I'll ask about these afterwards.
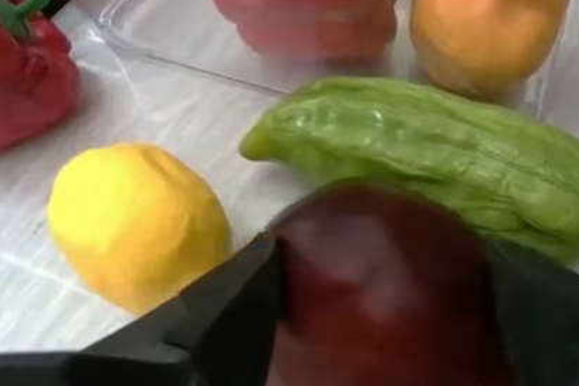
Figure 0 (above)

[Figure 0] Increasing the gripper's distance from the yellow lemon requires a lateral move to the right.
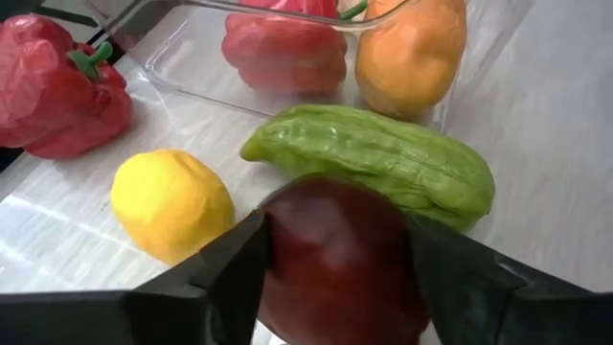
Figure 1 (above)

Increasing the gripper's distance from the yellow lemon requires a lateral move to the right.
